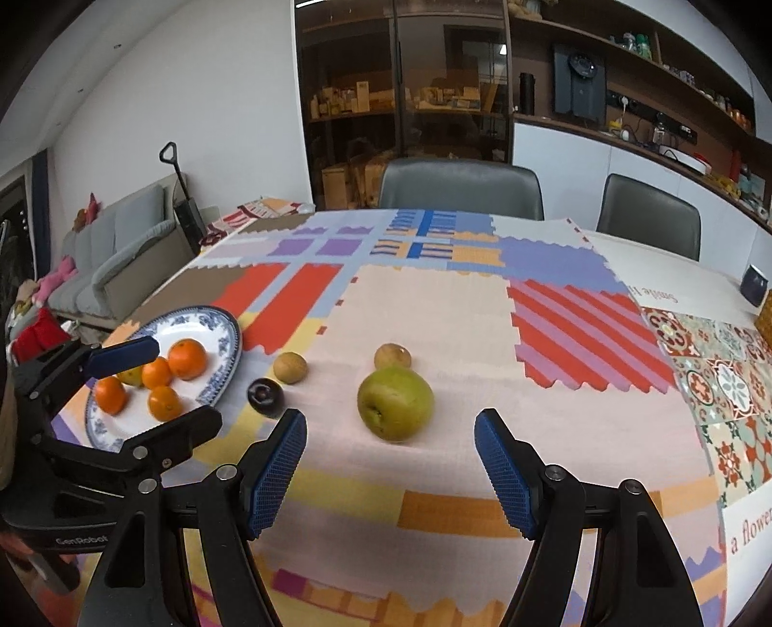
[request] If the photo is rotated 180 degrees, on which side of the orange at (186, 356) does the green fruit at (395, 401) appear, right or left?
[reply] left
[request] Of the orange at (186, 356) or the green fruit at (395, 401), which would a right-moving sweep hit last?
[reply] the green fruit
